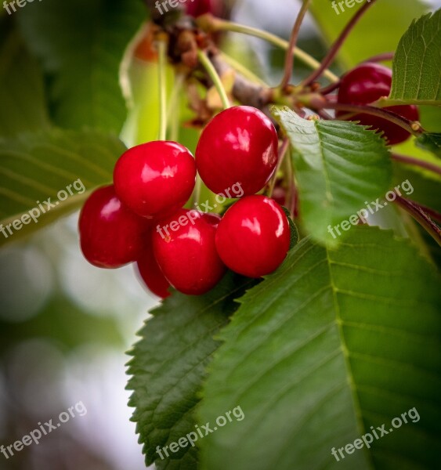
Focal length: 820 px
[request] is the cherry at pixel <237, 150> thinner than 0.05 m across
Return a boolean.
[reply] true
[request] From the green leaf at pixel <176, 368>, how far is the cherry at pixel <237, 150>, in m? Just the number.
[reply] 0.061
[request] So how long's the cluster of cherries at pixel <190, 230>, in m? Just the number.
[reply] 0.051
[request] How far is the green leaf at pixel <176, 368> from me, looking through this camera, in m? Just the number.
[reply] 0.214
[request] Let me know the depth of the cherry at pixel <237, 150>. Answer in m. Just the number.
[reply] 0.192
